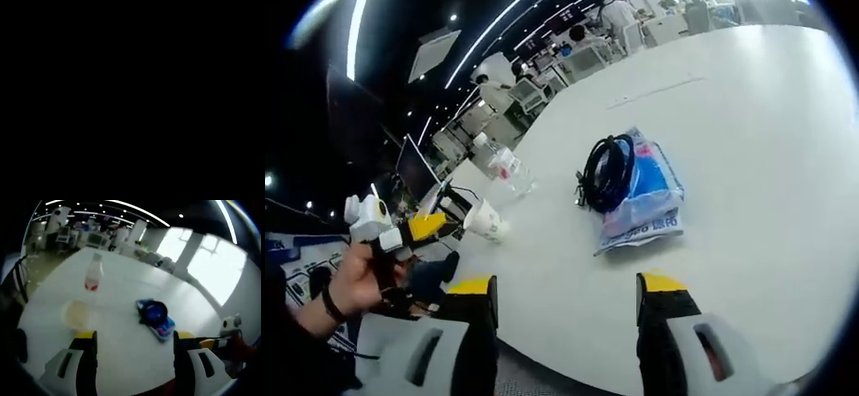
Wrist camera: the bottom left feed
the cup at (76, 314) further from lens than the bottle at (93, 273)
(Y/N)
N
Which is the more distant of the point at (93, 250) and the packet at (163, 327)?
The point at (93, 250)
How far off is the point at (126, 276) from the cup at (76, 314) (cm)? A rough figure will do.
About 46 cm
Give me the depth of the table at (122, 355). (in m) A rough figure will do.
About 0.19 m
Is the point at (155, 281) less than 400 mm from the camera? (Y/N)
N
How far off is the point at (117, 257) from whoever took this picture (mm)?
About 851 mm
